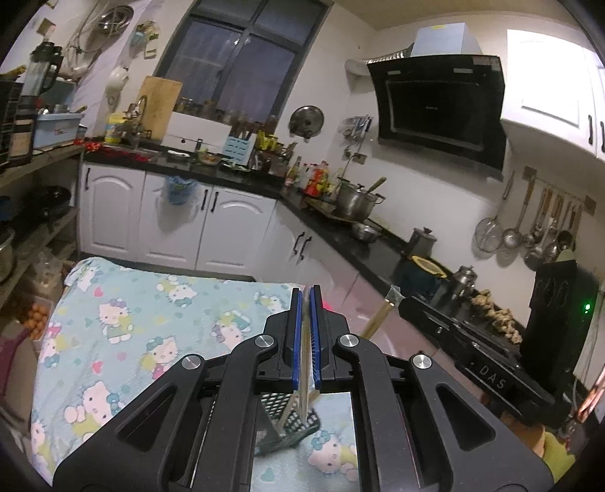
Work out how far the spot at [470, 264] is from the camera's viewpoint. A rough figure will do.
roughly 898 mm
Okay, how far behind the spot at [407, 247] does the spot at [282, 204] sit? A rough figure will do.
roughly 322 mm
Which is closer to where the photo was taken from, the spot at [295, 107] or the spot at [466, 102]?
the spot at [466, 102]
